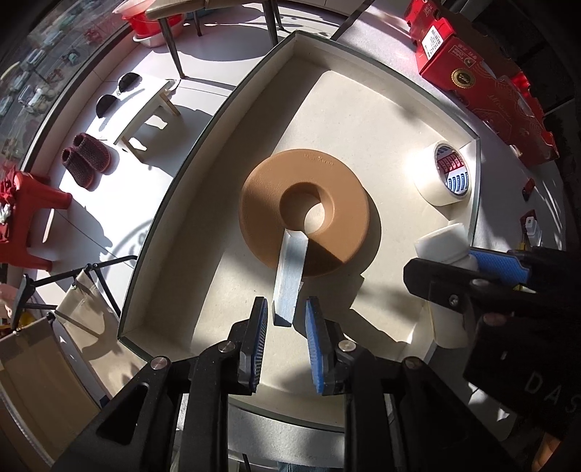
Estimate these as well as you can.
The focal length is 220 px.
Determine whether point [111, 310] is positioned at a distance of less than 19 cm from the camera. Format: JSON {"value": false}
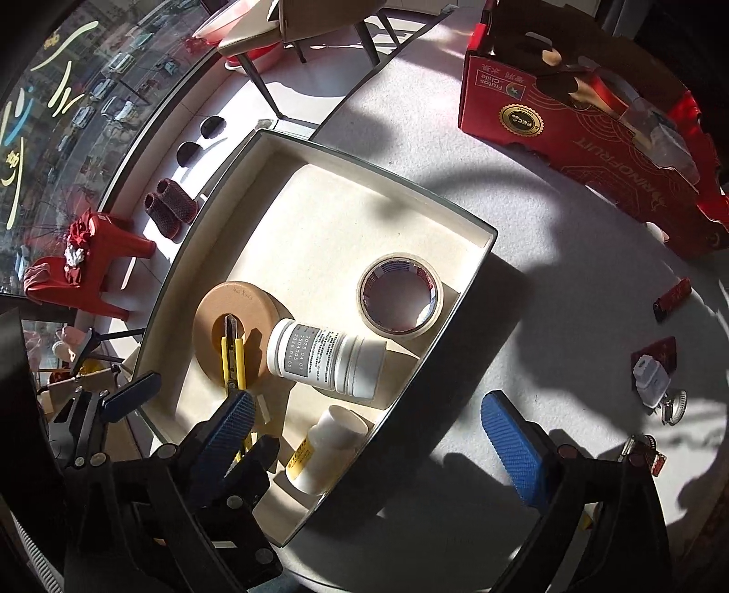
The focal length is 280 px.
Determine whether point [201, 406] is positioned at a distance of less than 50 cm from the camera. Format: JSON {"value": true}
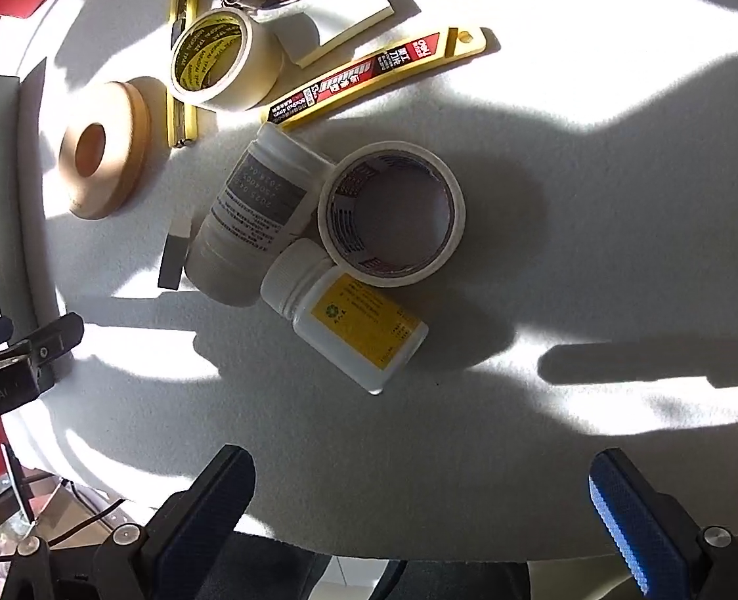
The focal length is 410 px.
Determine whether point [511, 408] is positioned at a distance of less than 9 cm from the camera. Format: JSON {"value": false}
